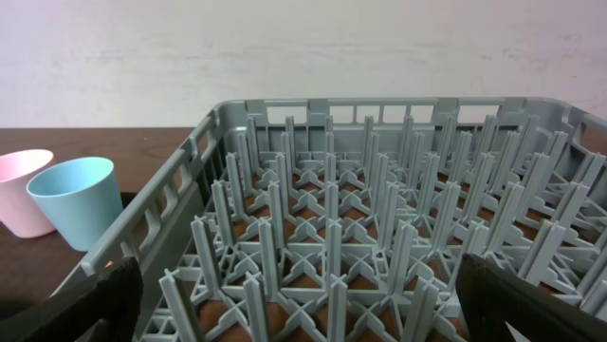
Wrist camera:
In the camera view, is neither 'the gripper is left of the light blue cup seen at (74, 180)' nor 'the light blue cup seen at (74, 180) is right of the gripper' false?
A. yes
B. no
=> B
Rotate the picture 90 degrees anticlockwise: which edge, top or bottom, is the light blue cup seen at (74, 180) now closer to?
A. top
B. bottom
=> B
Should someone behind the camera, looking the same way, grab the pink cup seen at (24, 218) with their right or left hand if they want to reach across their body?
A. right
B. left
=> A
